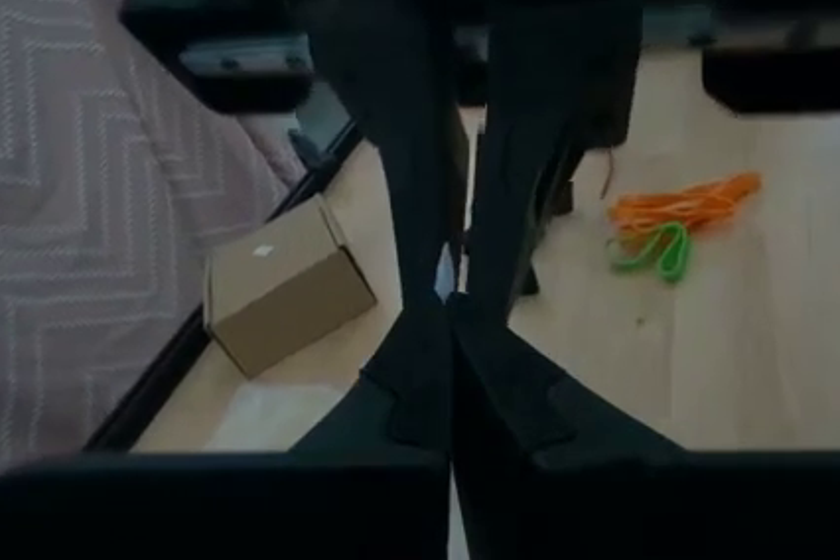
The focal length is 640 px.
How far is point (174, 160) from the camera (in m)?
1.266
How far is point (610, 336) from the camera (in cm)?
32.1
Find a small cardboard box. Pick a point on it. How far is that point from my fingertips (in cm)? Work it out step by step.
Where the fingertips would meet: pixel (453, 322), depth ≈ 11.0 cm
Small cardboard box: pixel (286, 286), depth ≈ 41.3 cm
Forward = object depth − fingertip depth = 41.3 − 11.0 = 30.3 cm
Right of the fingertips ≈ -8.0 cm
Down from the fingertips ≈ 3.0 cm
Straight-line distance = √(forward² + right² + down²) = √(30.3² + (-8.0)² + 3.0²) = 31.5 cm
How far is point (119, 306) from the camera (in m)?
1.105
